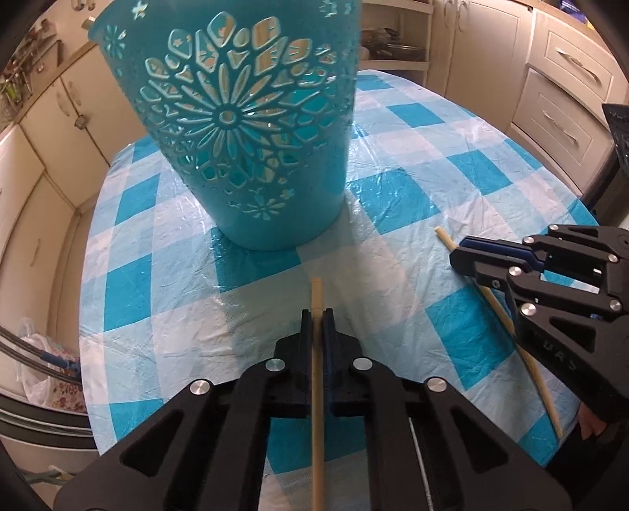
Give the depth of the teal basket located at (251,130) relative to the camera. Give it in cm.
Around 7.7 cm
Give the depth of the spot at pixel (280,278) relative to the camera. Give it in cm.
Around 14.6 cm
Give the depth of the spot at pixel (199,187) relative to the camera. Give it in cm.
Around 10.7 cm
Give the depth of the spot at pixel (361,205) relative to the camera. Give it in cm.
Around 17.2 cm
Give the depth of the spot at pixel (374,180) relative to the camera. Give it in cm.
Around 18.6 cm
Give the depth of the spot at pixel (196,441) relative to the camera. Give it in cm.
Around 4.4 cm
